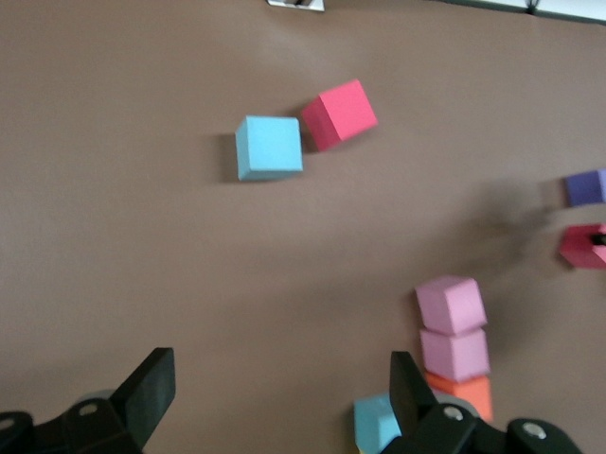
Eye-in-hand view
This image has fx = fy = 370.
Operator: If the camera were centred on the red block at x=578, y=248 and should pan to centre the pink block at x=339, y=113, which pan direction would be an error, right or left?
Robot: right
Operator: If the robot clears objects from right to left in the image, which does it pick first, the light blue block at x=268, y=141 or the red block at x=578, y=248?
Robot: the red block
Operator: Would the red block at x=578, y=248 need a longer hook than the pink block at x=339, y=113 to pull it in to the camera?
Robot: yes
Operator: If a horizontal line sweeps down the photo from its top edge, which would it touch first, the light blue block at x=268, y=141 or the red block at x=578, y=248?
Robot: the light blue block
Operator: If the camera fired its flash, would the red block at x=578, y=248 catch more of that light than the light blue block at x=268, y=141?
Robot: no
